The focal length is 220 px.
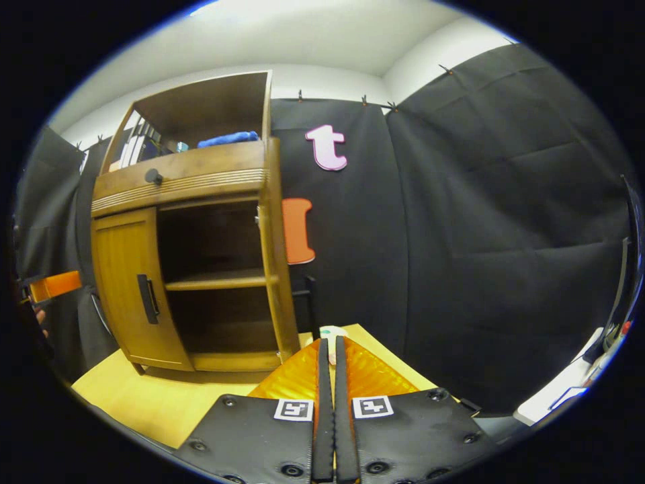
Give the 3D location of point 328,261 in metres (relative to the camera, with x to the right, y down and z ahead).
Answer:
(0.025, 0.097, 0.922)

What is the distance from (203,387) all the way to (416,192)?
1237 millimetres

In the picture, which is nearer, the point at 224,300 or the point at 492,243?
the point at 492,243

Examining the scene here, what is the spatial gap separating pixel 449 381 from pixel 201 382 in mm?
1007

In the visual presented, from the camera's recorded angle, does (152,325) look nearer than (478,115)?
Yes

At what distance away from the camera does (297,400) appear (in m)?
0.061

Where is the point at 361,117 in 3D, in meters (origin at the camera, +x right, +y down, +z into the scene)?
(0.224, -0.834, 1.058)

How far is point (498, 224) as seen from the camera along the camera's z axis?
1.936 ft

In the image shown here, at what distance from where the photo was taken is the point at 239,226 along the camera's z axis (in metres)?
0.801

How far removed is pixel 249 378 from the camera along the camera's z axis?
0.501 meters

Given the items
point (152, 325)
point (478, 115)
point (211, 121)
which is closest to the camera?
point (152, 325)

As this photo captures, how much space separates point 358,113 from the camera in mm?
1061

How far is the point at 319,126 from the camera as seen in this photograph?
38.99 inches

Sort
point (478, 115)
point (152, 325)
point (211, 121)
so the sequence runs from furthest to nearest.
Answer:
point (211, 121) → point (478, 115) → point (152, 325)

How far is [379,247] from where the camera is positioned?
0.958 m

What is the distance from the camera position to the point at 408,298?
958mm

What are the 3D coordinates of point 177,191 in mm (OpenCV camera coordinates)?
(-339, -135, 410)

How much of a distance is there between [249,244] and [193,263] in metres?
0.260

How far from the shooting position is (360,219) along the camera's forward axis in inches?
37.69

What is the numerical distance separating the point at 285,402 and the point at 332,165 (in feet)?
3.329

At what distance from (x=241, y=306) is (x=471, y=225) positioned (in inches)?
38.66

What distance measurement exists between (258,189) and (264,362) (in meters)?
0.506

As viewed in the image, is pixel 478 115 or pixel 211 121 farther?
pixel 211 121
